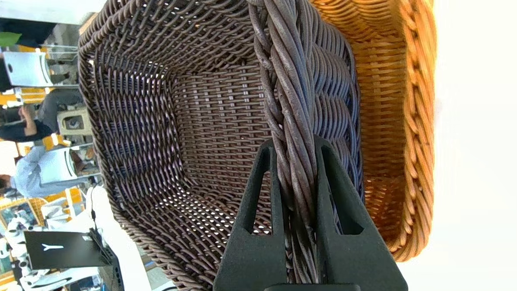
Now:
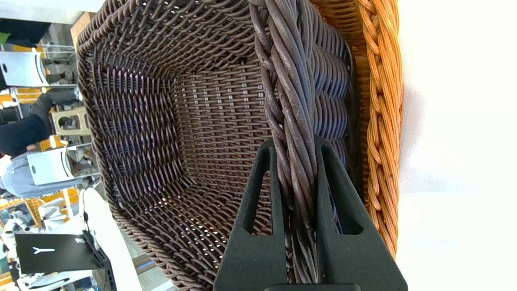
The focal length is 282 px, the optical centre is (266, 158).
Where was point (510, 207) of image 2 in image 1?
out of view
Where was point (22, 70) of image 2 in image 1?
[27, 70]
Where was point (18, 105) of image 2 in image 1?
[22, 105]
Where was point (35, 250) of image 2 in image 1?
[44, 247]
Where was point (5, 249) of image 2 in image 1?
[9, 248]
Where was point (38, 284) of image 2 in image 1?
[41, 283]
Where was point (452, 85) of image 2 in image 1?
[468, 83]
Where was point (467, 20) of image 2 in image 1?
[484, 22]
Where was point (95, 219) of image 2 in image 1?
[103, 217]
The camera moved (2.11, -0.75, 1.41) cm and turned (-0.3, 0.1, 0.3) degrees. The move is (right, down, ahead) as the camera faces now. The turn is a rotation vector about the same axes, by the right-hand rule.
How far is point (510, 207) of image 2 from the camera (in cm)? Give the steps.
Same point in image 1: out of view, so can't triangulate
Depth ≈ 19.4 cm
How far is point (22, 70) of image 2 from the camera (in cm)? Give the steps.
Same point in image 1: (27, 70)
Lens distortion: small
Corrected for the turn = (27, 70) rotated by (0.3, -0.1, -0.3) degrees = (25, 70)
Parallax in x = 25 - 22 = 3 px, too small to triangulate
Depth ≈ 343.6 cm
